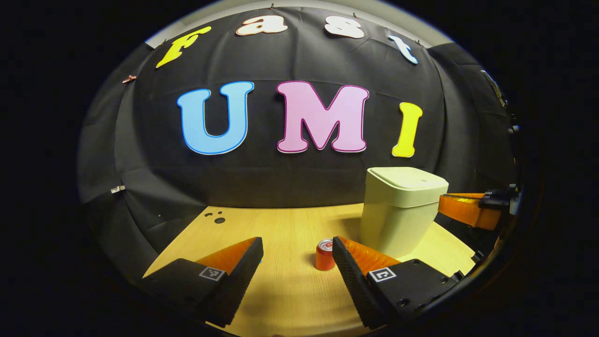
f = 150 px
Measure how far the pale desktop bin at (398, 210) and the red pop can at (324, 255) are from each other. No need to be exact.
0.21 metres.
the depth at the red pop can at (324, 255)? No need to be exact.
0.32 metres.
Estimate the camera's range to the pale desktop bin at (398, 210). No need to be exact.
0.27 metres.
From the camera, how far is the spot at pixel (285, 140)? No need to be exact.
0.55 metres.
